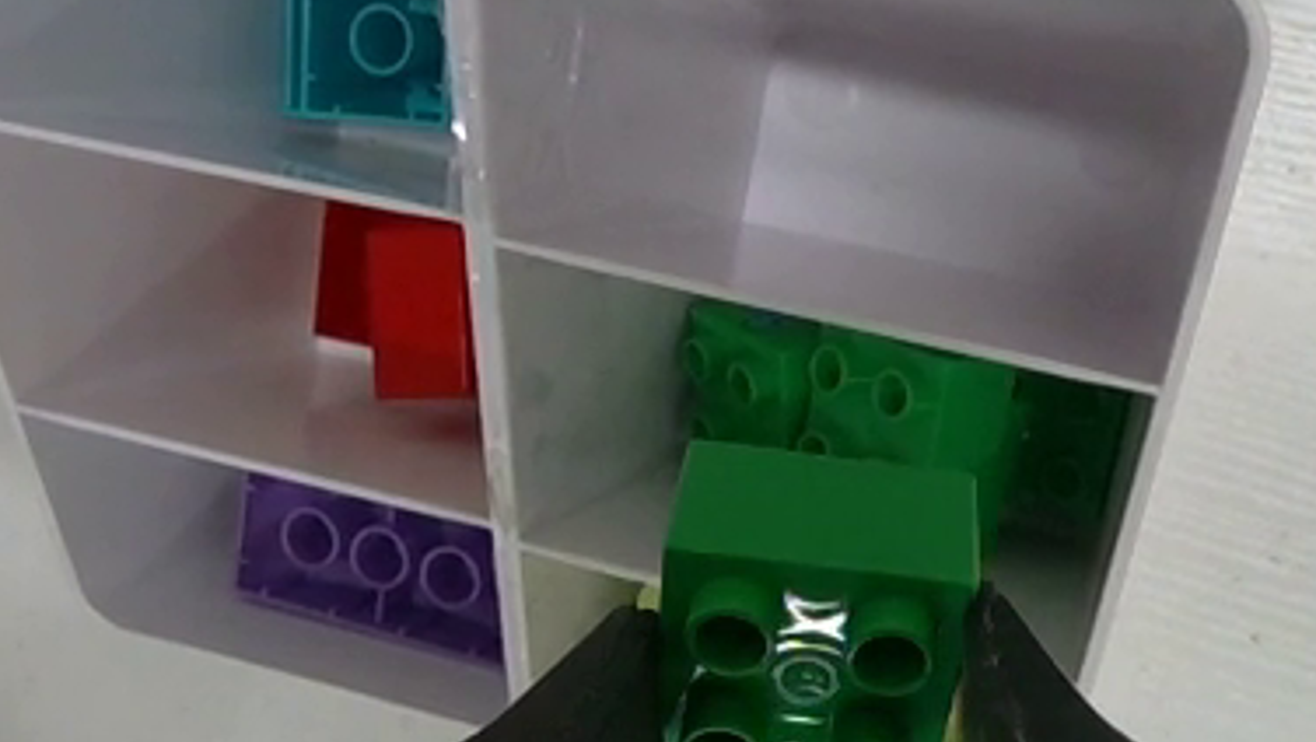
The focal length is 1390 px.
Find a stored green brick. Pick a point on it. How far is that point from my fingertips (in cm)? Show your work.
Where the fingertips would meet: at (815, 630), depth ~ 14.9 cm
Stored green brick: at (901, 404), depth ~ 23.8 cm
Forward = object depth - fingertip depth = 23.8 - 14.9 = 8.9 cm
Right of the fingertips ~ 1.2 cm
Down from the fingertips ~ -2.7 cm
Distance = sqrt(forward**2 + right**2 + down**2) = sqrt(8.9**2 + 1.2**2 + (-2.7)**2) = 9.4 cm
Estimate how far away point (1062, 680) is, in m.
0.12
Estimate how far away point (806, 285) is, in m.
0.20
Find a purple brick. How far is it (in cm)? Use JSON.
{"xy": [348, 561], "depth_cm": 28.3}
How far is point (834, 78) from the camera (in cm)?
28.7
